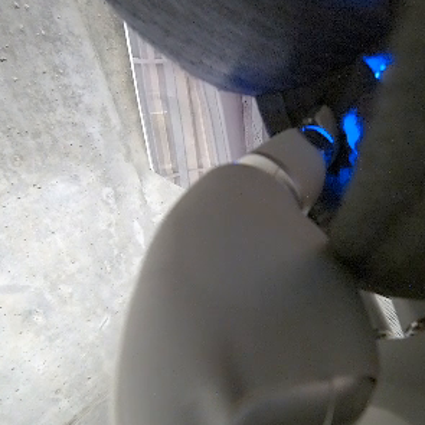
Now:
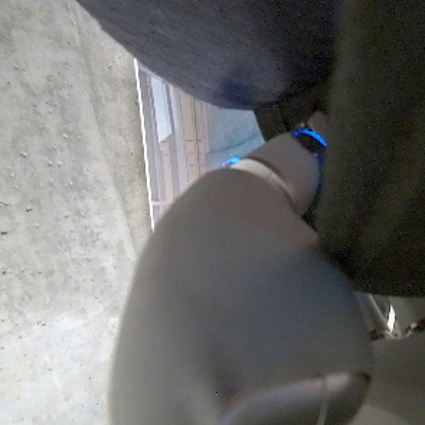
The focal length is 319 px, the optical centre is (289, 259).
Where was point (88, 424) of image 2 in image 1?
[95, 286]
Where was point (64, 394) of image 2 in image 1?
[69, 256]
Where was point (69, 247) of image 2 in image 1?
[52, 107]
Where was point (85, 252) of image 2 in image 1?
[70, 115]
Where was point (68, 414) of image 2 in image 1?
[76, 275]
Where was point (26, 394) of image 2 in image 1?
[34, 252]
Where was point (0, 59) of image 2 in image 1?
out of view
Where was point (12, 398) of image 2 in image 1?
[21, 255]
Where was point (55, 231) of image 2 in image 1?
[35, 87]
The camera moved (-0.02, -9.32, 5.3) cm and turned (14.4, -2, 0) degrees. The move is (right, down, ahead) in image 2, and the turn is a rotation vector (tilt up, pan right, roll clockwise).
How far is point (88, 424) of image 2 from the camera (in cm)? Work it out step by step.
Same point in image 1: (95, 286)
Lens distortion: small, but non-square pixels can throw off triangulation
Depth by eye ≈ 80.0 cm
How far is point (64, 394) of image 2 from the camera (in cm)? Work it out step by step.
Same point in image 1: (69, 256)
Lens distortion: small, but non-square pixels can throw off triangulation
Depth by eye ≈ 74.2 cm
